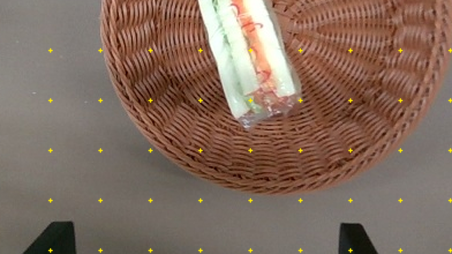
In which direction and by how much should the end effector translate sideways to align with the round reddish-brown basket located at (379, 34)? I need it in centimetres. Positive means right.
13.8
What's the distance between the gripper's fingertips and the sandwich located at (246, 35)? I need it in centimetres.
18.8
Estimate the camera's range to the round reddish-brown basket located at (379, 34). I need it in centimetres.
40.8
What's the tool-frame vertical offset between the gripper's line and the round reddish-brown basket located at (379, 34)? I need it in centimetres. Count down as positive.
-5.8
